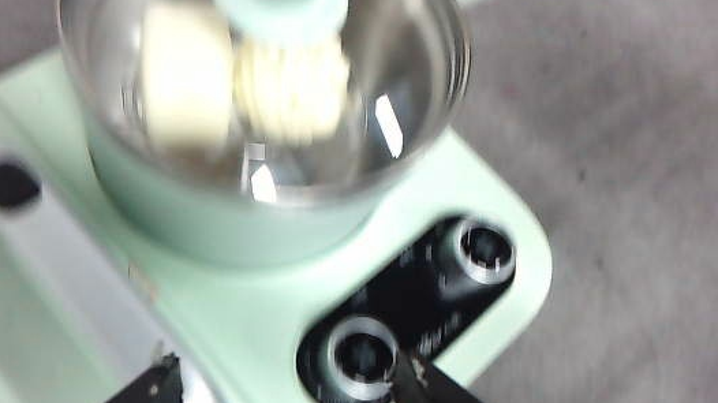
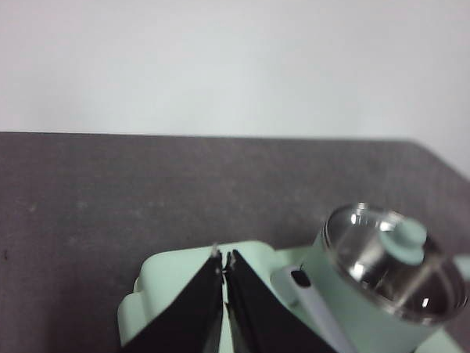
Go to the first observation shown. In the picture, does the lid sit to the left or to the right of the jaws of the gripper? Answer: left
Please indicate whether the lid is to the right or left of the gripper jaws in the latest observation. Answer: right
